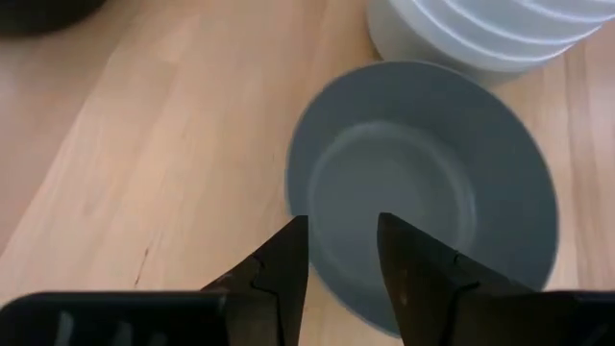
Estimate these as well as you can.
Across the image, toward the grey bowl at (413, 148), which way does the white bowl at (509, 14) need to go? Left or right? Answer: left
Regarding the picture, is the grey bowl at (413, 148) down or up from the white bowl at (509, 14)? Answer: down
